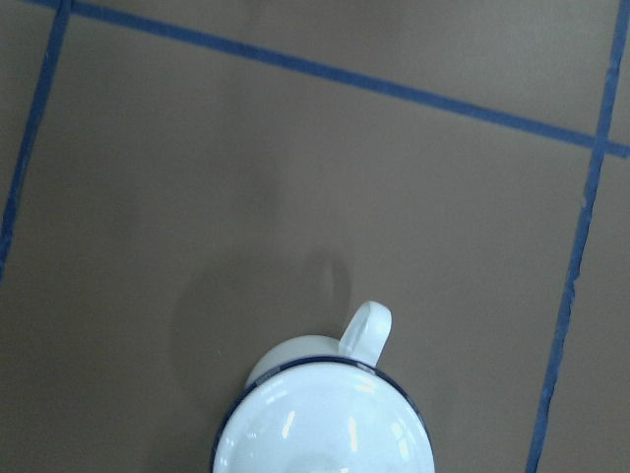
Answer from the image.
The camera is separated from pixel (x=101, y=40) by 32.5 cm.
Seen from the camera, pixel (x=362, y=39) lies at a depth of 33.4 cm.
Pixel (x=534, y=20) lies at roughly 34.0 cm from the camera.
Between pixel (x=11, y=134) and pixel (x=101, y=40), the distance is 9.2 cm.
